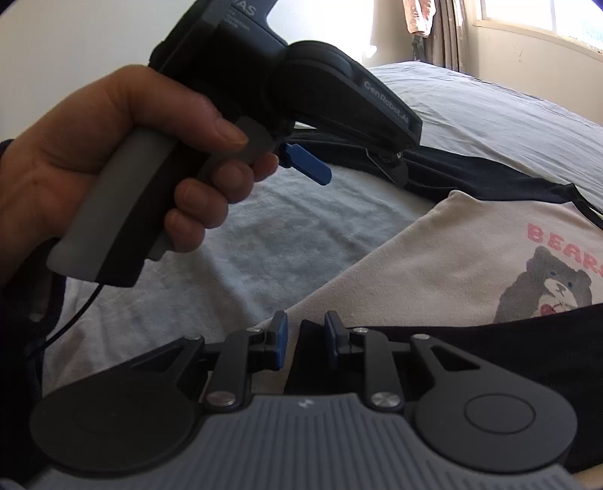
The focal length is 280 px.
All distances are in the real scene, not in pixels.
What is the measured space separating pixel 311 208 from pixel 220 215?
0.19m

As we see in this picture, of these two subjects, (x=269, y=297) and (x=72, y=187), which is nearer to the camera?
(x=72, y=187)

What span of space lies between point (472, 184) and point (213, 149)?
0.976 ft

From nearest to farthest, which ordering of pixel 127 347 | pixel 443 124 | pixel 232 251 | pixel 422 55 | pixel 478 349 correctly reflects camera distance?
1. pixel 478 349
2. pixel 127 347
3. pixel 232 251
4. pixel 443 124
5. pixel 422 55

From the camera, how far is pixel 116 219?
3.91 inches

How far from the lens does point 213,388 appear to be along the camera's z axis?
6.1 cm

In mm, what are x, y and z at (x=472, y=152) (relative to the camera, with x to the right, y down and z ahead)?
(262, -152, 358)

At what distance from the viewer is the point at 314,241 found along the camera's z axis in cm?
26.5

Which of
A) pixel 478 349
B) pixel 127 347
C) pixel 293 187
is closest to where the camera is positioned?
pixel 478 349

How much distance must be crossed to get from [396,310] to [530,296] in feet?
0.36

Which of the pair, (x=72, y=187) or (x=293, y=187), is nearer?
(x=72, y=187)

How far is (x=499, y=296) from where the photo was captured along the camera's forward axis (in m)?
0.17

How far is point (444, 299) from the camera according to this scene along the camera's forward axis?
18.0 cm

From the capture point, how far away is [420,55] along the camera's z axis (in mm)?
1873

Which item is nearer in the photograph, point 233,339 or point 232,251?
point 233,339

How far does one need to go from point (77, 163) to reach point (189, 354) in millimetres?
95

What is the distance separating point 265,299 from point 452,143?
1.299 feet

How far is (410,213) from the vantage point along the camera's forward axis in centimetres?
27.4

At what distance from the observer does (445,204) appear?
0.25m

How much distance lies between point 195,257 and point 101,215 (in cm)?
18.3

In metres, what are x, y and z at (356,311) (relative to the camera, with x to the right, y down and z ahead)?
(0.036, 0.042, 0.188)

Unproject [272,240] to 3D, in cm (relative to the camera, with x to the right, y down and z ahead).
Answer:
(-3.1, -1.0, 27.7)

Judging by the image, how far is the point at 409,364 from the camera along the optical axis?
0.08m
